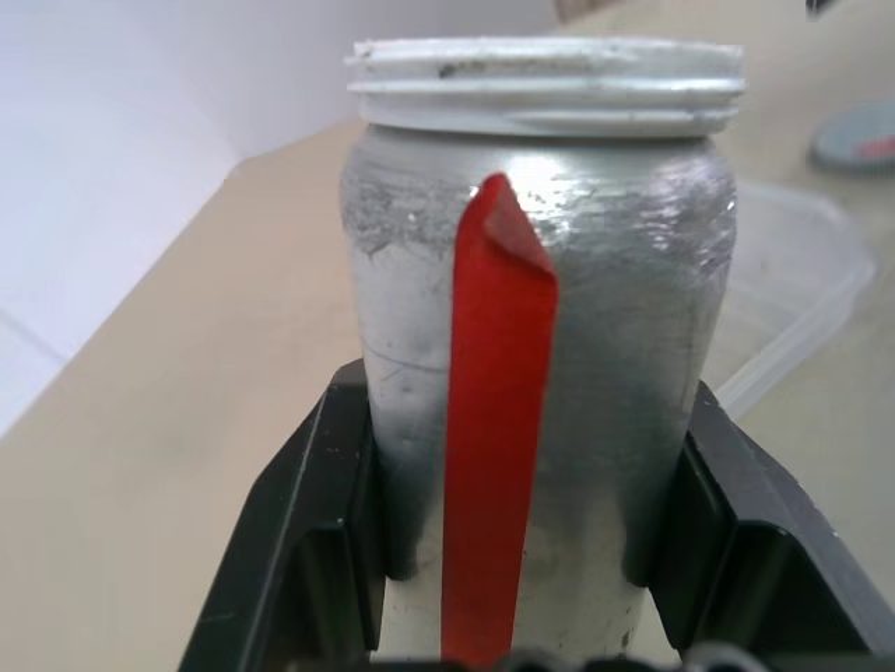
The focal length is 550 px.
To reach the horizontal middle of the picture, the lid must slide left.
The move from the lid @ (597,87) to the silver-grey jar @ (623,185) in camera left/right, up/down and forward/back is 0 cm to the right, 1 cm down and 0 cm forward.
